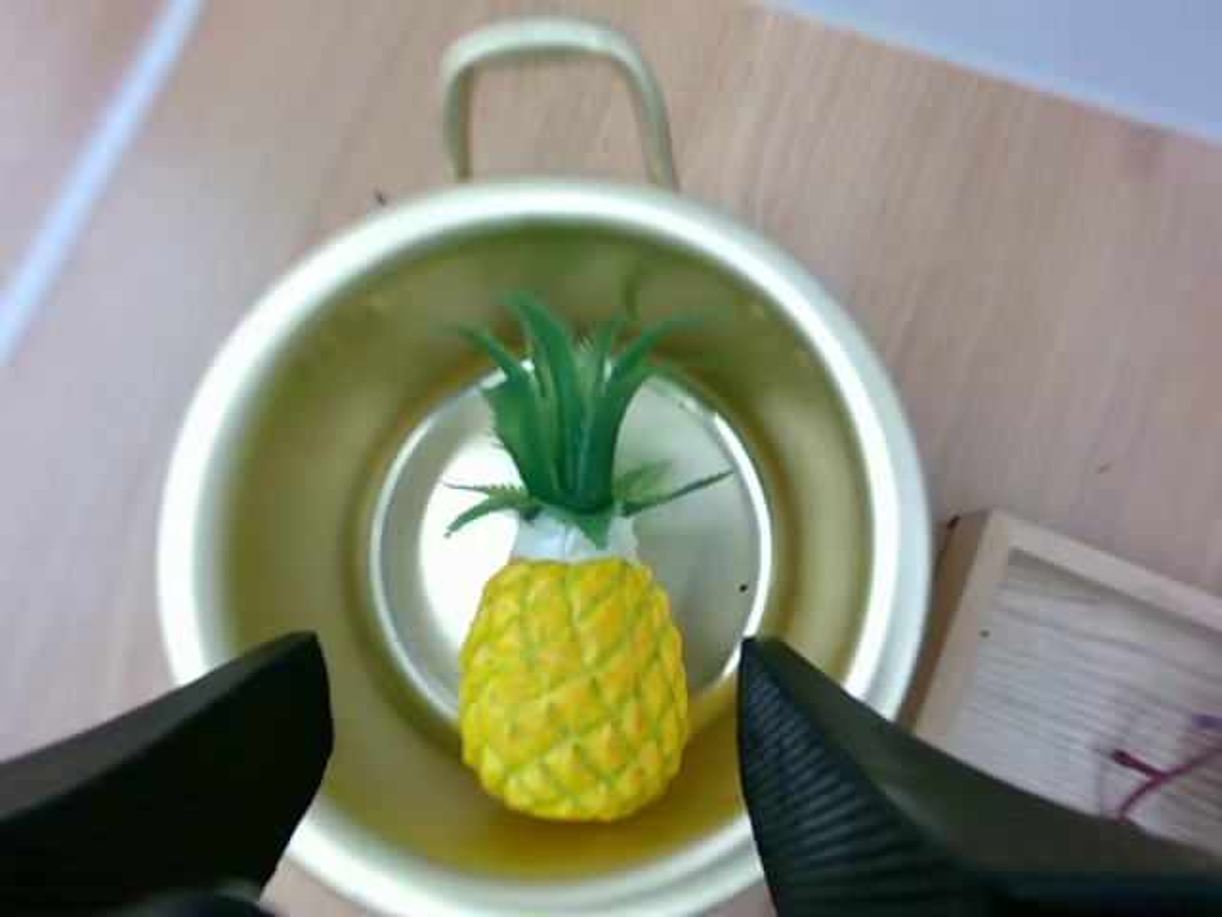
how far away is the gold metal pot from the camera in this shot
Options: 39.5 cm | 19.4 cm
19.4 cm
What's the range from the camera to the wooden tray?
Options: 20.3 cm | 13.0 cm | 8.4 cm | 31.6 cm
20.3 cm
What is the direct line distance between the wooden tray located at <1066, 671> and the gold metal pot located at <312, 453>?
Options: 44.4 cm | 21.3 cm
21.3 cm
